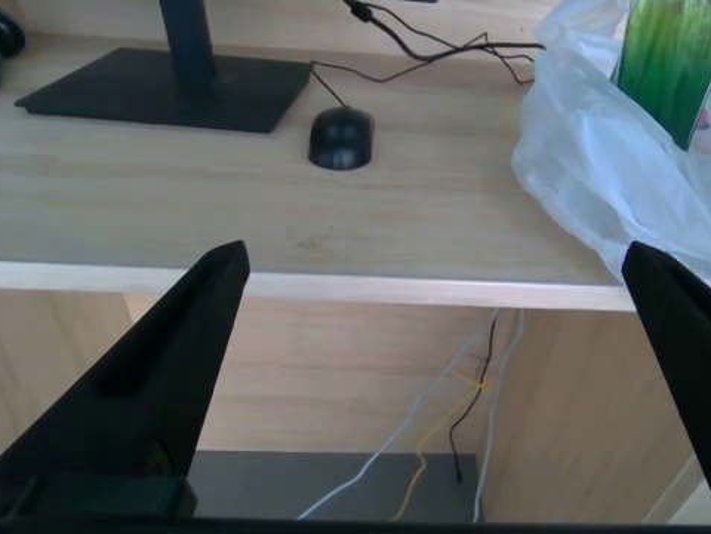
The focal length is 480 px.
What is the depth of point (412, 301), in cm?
27.6
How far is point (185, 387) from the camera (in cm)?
9.3
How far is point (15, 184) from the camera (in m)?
0.325
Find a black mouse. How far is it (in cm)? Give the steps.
Location: (342, 126)
Edges: (310, 136), (370, 140)
Span in pixels = sqrt((370 - 310)^2 + (140 - 136)^2) = 60 px
Physical span: about 4.8 cm
Depth = focal length * physical span / span in pixels = 480 * 4.8 / 60 = 38.4 cm
